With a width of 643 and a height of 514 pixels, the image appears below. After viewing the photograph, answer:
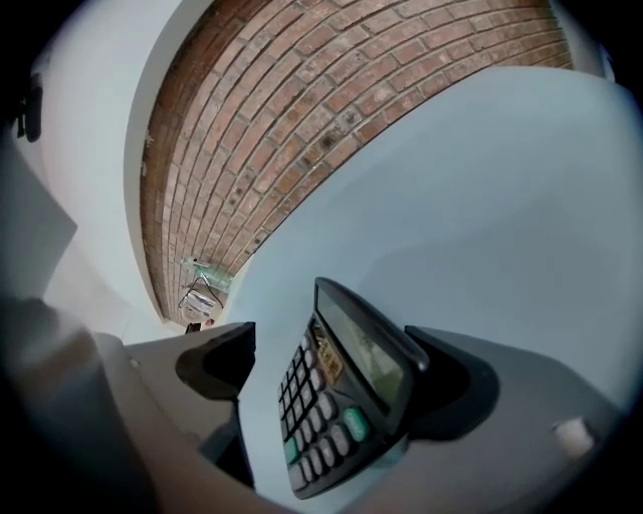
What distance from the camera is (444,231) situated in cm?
12.5

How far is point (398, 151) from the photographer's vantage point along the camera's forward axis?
0.246 m

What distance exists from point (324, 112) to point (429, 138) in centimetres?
27.9

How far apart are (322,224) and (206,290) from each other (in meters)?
0.665

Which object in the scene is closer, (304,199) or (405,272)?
(405,272)

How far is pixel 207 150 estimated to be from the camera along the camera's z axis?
0.368m

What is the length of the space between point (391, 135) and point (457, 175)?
25.7 centimetres

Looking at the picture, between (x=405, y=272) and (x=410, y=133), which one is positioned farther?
(x=410, y=133)

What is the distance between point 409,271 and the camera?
0.448ft

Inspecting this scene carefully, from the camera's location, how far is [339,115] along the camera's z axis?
32.5 cm

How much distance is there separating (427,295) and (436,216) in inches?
3.33

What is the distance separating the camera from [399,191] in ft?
0.646

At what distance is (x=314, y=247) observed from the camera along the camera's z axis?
11.67 inches

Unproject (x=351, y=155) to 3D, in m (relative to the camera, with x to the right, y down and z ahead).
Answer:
(0.074, -0.282, 0.398)

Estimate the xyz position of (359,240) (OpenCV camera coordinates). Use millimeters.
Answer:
(48, -16, 213)

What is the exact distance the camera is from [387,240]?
0.576ft

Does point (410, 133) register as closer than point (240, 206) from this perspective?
Yes
